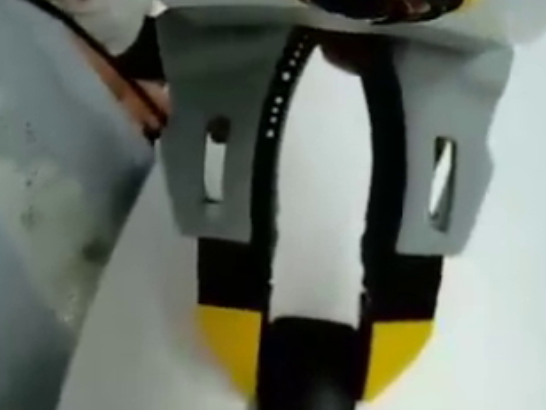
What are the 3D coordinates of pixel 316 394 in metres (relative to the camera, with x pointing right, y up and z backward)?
(0.016, -0.070, -0.125)

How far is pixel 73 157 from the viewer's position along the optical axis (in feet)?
0.601

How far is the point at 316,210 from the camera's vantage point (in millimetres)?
201

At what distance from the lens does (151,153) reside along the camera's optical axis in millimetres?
240

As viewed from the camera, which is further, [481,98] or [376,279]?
[376,279]

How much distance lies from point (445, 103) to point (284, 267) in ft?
0.376

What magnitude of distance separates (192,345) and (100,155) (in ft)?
0.396

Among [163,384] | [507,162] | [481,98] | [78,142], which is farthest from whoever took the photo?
[507,162]

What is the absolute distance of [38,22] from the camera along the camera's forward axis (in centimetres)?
15.1

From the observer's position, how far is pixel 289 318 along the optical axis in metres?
0.146

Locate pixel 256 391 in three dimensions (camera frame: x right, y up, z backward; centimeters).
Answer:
(-0.7, -7.1, -13.1)

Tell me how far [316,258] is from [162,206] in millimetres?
87

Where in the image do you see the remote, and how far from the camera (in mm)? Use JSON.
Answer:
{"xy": [307, 387], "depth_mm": 127}

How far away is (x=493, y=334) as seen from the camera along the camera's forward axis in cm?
15.8

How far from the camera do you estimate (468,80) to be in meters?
0.085

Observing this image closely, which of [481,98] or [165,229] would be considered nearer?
[481,98]

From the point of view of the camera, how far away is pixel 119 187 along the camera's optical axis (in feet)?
0.694

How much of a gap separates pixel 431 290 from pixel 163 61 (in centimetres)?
10.1
